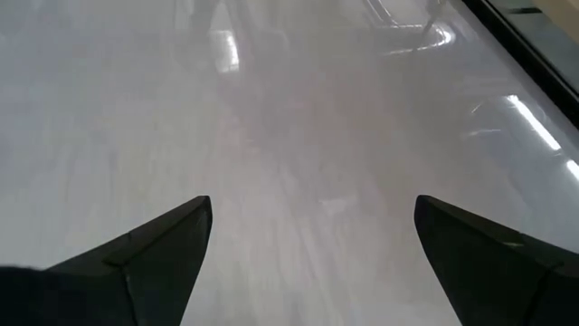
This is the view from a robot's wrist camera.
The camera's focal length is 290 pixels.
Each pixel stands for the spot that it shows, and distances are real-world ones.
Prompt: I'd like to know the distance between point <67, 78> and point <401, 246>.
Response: 33.3 cm.

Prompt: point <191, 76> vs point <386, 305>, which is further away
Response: Point <191, 76>.

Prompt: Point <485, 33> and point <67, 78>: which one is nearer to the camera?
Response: Point <67, 78>.

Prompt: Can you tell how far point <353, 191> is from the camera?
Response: 25.4 cm.

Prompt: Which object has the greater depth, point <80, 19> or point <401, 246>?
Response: Point <80, 19>.

